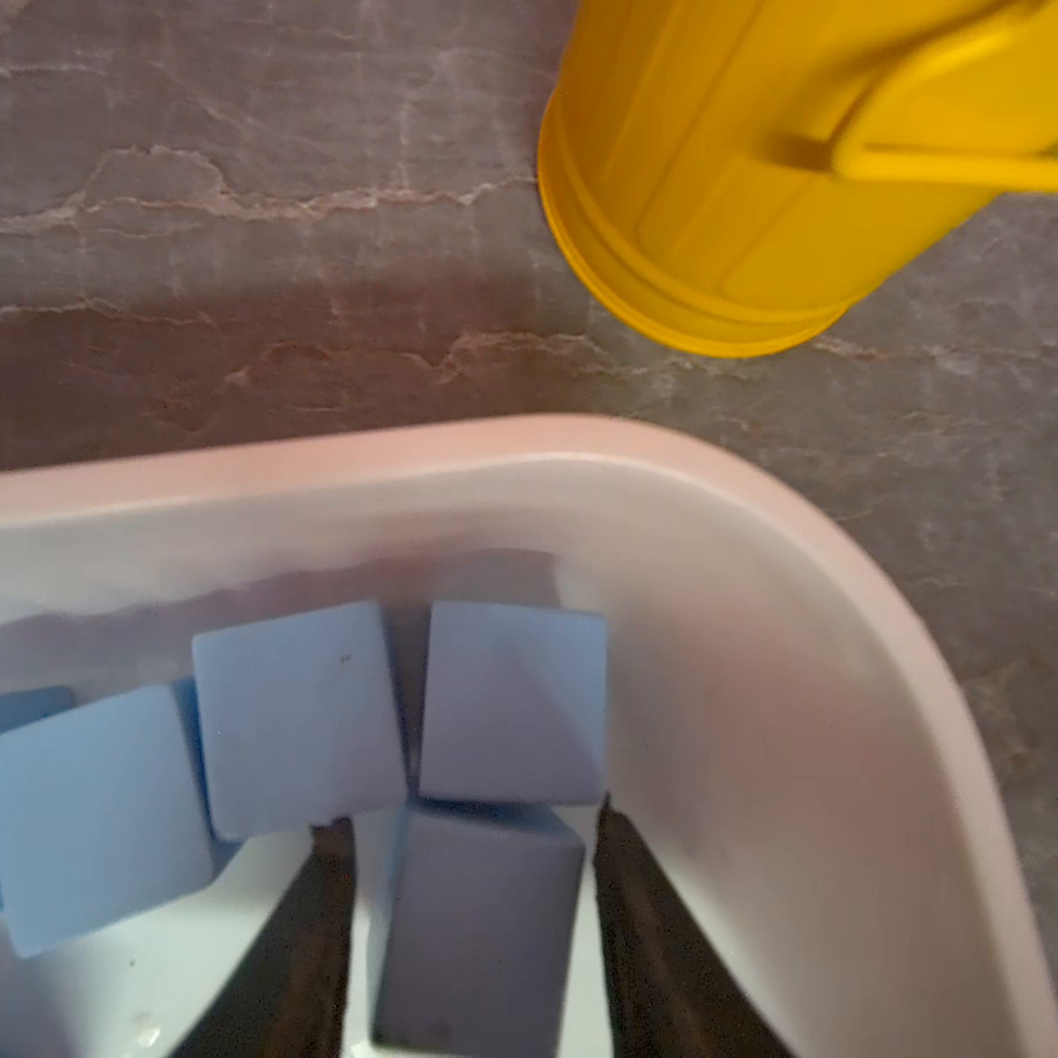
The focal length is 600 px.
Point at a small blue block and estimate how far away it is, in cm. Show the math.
Position in the image: (294, 677)
Endpoints: (203, 735), (396, 705)
Size in pixels = √((396 − 203)² + (735 − 705)²) = 195 px
Real size ≈ 3.0 cm
Depth = focal length × real size / size in pixels = 600 × 3.0 / 195 = 9.2 cm
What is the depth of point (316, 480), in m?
0.066
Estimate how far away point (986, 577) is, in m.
0.144
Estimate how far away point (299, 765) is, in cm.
9.2
